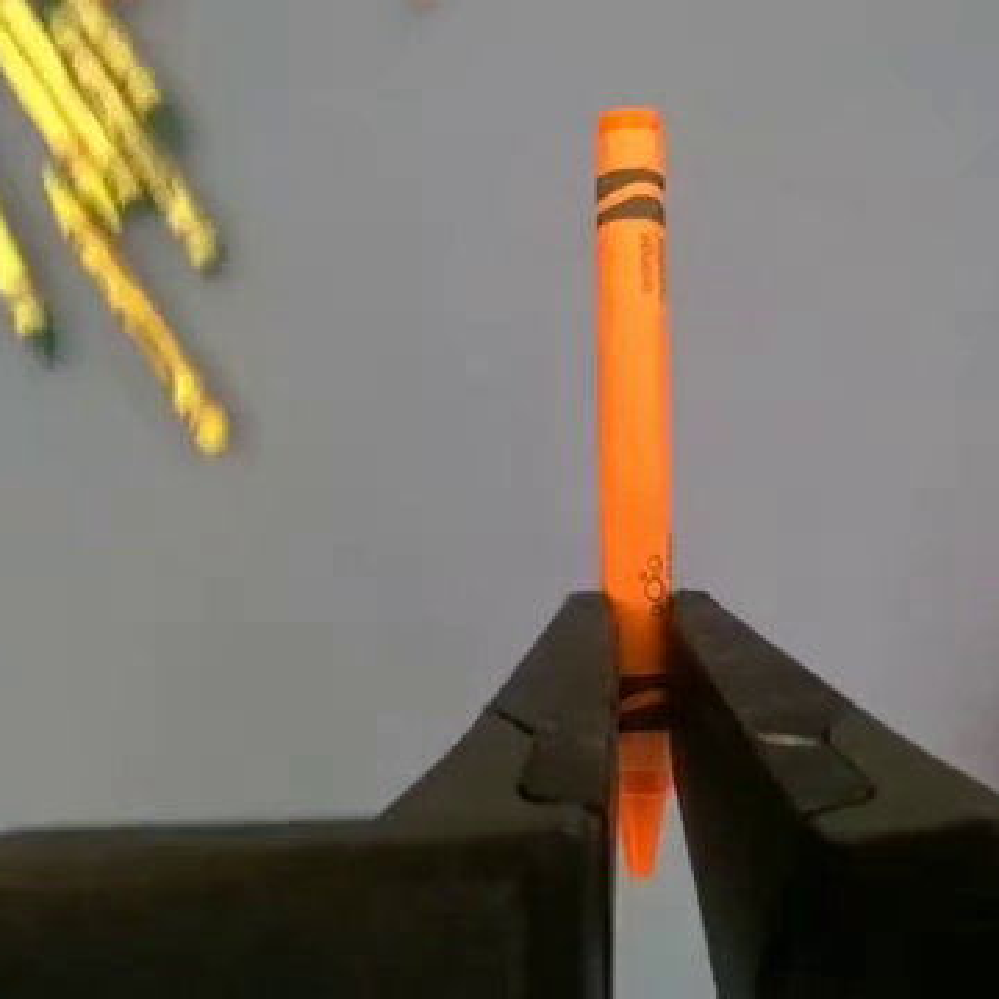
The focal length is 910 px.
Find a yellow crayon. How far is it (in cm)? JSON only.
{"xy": [201, 412], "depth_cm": 26.5}
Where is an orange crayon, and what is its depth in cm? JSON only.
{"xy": [631, 140], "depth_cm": 10.3}
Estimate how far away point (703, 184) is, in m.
0.282
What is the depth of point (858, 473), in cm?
29.0
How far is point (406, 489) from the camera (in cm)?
27.8
